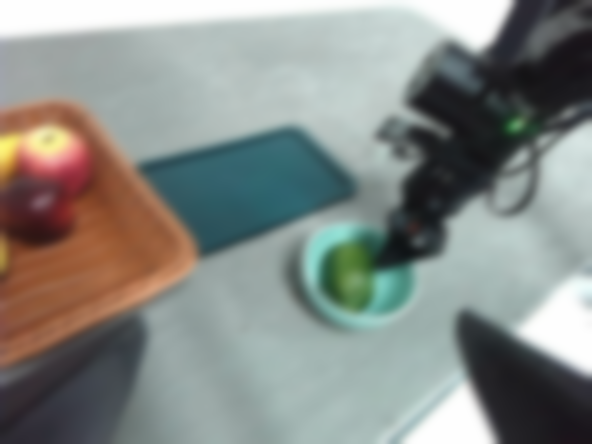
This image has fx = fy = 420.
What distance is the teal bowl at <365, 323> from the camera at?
0.401 metres, roughly.

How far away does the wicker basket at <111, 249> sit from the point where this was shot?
Approximately 0.431 metres.

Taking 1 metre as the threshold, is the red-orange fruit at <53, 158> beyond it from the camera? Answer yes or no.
no

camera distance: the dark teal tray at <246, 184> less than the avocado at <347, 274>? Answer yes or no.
no

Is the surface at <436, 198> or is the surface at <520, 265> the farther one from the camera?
The surface at <520, 265>, by depth.

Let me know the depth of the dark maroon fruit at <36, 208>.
Approximately 0.381 metres.

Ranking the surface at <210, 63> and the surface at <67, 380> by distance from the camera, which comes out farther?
It's the surface at <210, 63>.

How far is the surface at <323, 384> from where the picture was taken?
Close to 0.393 metres.

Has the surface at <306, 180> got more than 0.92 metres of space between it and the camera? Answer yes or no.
no

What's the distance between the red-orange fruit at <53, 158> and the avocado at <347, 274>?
The distance is about 0.313 metres.

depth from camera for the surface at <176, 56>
Roughly 0.742 metres from the viewpoint.

